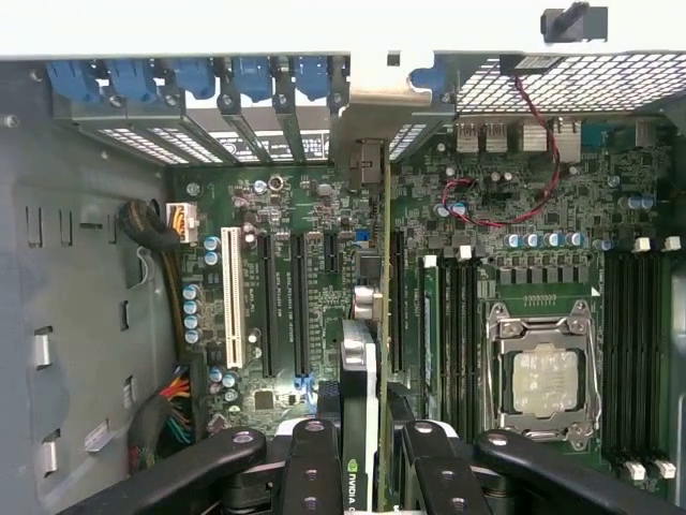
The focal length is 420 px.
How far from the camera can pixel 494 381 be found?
0.275 metres

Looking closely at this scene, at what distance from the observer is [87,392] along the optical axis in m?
0.174

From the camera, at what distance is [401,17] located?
0.115 meters

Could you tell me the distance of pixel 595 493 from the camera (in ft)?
0.265

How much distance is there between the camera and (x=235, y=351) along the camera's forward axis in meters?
0.256

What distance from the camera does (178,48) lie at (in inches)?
4.49

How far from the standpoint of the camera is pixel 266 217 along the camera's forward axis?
26.5 cm

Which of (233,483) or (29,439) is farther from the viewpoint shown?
(29,439)

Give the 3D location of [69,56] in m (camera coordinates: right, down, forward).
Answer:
(-0.075, -0.057, 0.114)

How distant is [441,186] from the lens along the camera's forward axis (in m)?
0.269

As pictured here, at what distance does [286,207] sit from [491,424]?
19.5 centimetres

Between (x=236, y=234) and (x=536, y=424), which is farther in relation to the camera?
(x=536, y=424)

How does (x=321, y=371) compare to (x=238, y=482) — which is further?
(x=321, y=371)

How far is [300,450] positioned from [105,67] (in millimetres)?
143

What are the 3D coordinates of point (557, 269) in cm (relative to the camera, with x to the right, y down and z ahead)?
(13.8, 0.5, 26.9)

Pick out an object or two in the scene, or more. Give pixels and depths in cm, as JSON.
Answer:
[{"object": "bare CPU socket", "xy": [543, 374], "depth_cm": 27.2}, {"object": "gpu", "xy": [359, 386], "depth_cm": 12.8}]

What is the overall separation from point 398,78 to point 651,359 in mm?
276

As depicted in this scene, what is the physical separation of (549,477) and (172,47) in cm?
13.9
